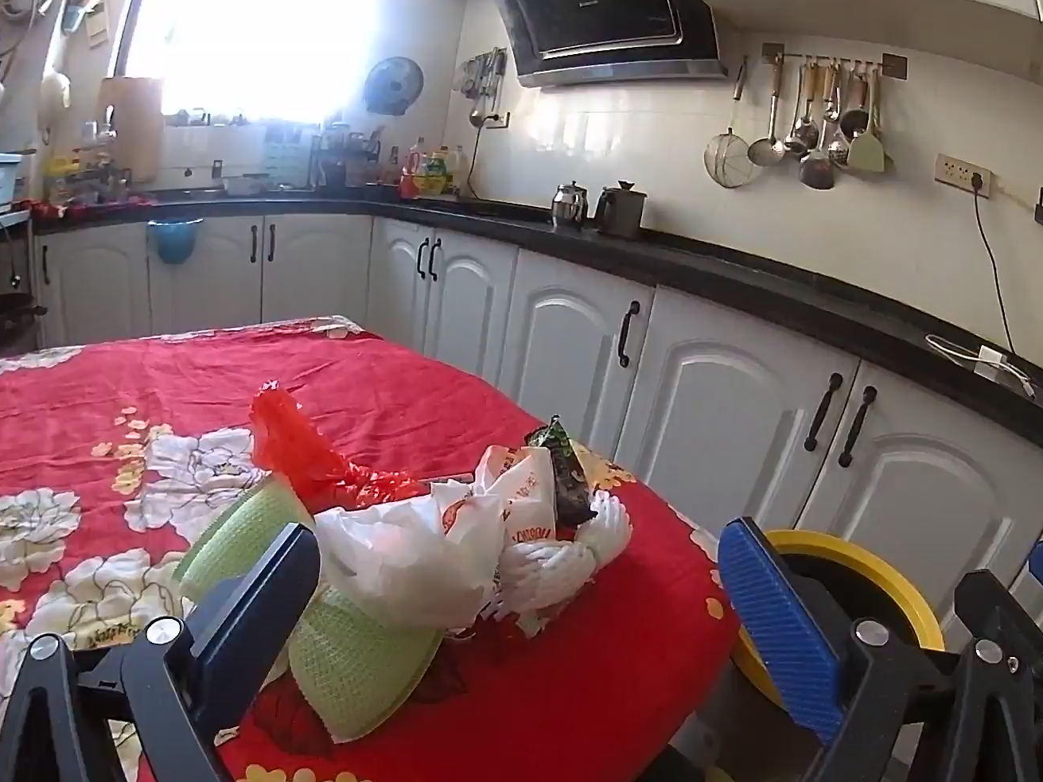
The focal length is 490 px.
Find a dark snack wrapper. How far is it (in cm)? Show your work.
Position in the image: (564, 467)
Endpoints: (544, 425), (580, 525)
Size in the image = √((580 − 544)² + (525 − 425)²) = 106 px
Physical size ≈ 7.0 cm
Distance from the camera = focal length × physical size ÷ size in the image = 490 × 7.0 ÷ 106 = 32.4 cm
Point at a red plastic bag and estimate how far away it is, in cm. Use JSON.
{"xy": [297, 439], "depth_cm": 25.5}
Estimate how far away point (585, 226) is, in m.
1.418
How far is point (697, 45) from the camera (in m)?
1.065
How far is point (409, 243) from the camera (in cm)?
151.4
